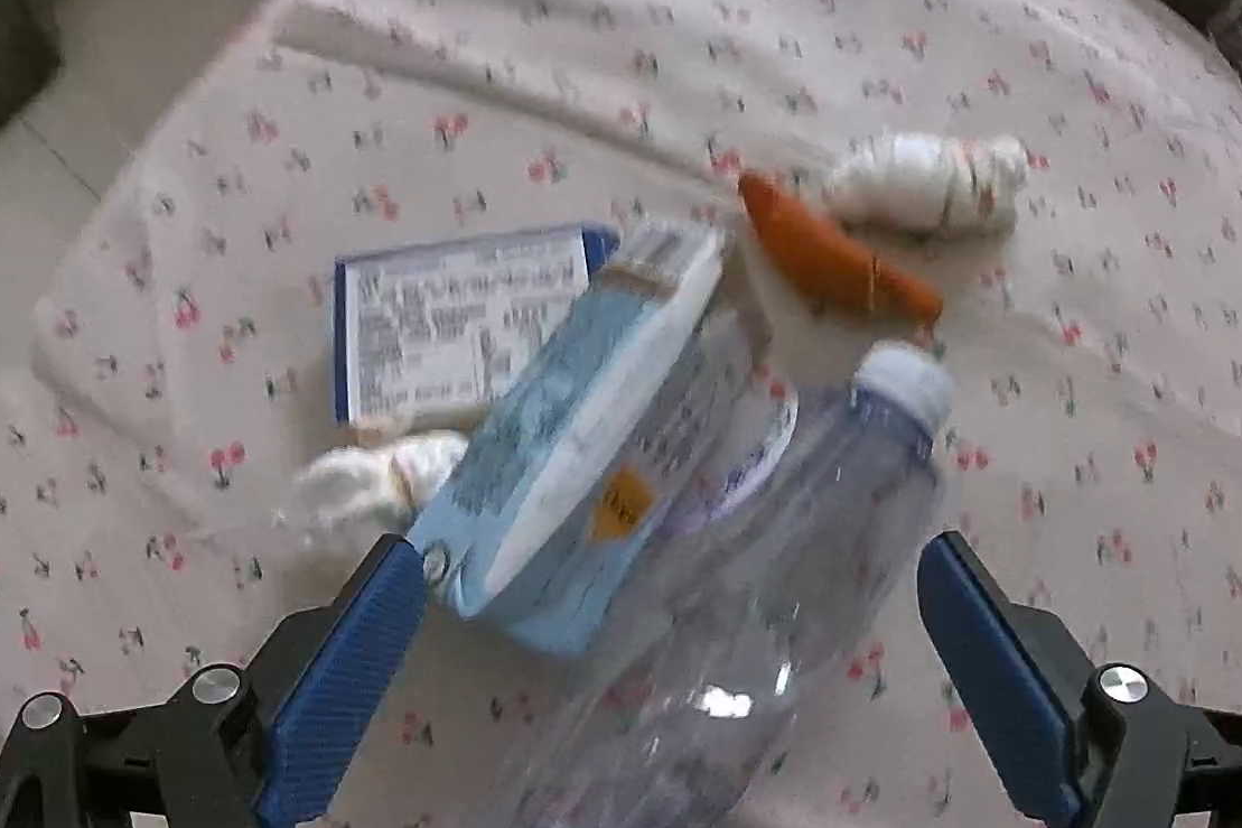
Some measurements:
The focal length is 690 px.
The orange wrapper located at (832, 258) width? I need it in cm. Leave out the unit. 2.8
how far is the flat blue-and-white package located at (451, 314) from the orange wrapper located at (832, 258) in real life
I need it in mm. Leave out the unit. 126
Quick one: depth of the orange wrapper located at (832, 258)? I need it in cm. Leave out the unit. 22.8
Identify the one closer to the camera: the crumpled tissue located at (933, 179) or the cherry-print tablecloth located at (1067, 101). crumpled tissue
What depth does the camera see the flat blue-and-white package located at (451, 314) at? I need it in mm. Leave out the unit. 207
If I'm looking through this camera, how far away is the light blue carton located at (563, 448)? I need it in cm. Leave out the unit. 15.8
